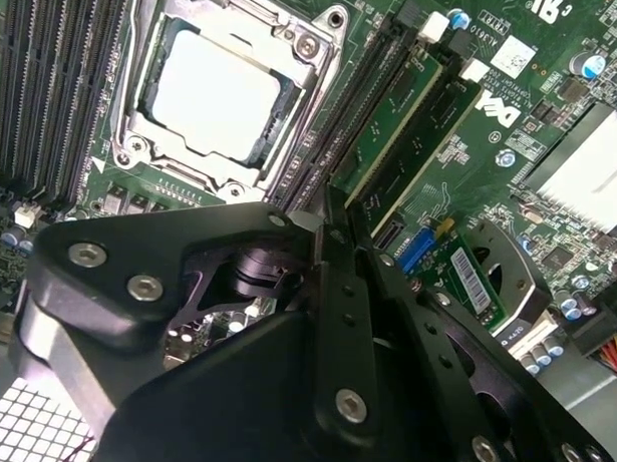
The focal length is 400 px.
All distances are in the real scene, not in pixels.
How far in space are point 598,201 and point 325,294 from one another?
0.486 feet

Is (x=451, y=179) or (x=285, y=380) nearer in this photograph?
(x=285, y=380)

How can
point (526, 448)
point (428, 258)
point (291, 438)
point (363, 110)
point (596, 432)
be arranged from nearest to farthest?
point (291, 438) < point (526, 448) < point (363, 110) < point (428, 258) < point (596, 432)

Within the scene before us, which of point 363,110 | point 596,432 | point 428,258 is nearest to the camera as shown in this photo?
point 363,110

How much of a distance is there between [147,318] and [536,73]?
0.166 meters

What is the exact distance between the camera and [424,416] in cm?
7.3

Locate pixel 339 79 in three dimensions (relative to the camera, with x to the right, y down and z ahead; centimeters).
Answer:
(1.2, -6.0, 15.7)

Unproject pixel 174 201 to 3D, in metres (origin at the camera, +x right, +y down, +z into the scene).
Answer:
(-0.065, -0.014, 0.191)

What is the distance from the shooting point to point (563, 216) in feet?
0.622

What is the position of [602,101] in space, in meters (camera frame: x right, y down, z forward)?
(0.120, -0.053, 0.160)

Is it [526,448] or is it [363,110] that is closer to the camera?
[526,448]

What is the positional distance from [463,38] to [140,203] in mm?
152

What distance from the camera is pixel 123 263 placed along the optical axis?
0.074 metres

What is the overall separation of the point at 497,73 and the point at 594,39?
0.116 feet

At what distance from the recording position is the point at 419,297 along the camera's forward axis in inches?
4.70

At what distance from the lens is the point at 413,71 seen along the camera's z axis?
0.148m

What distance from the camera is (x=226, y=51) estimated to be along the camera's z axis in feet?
0.485

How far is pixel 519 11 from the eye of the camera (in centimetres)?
14.4

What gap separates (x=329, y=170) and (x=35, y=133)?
13.0 centimetres

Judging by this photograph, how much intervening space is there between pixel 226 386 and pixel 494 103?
0.154 m

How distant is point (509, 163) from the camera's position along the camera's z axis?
0.173 m

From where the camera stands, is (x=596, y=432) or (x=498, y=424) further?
(x=596, y=432)

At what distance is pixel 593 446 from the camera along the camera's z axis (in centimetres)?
8.4
